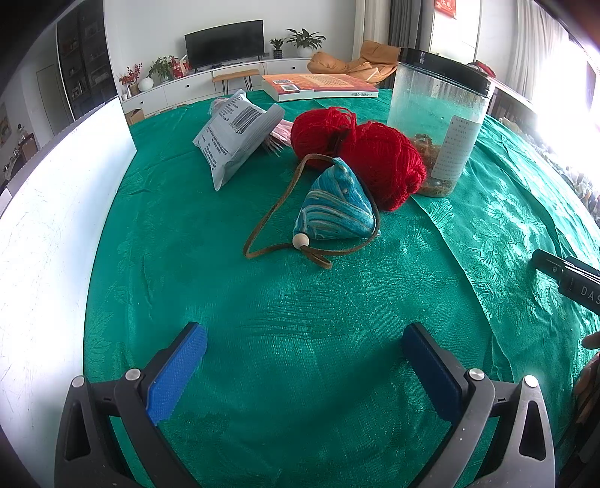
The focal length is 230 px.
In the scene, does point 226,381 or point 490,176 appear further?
point 490,176

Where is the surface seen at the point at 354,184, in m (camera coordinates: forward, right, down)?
(0.125, 0.029, -0.042)

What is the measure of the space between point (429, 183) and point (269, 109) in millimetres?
141

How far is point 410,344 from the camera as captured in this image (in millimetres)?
95

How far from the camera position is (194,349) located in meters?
0.09

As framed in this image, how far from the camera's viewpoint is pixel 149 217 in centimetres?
16.1

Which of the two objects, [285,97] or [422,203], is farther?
[285,97]

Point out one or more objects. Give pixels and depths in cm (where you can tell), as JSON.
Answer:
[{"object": "white board", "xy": [48, 225]}, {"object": "book", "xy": [318, 86], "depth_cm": 32.6}, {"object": "blue patterned fabric pouch", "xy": [333, 206], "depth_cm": 12.7}, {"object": "black lid", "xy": [445, 67]}, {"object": "green tablecloth", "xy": [300, 308], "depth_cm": 11.8}, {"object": "grey plastic packet", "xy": [236, 135], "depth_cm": 16.5}]

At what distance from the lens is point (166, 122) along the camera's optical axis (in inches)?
12.34

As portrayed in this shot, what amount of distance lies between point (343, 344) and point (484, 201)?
201 mm

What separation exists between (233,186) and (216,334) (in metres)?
0.12

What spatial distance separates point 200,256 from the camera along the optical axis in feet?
0.45

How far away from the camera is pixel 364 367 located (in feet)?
0.32

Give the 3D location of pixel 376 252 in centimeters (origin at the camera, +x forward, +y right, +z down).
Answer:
(13.8, 4.6, -0.4)

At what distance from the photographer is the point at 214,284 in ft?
0.41

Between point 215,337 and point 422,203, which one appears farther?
point 422,203

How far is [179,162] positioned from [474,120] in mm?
281

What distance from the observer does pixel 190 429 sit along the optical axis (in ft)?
0.26
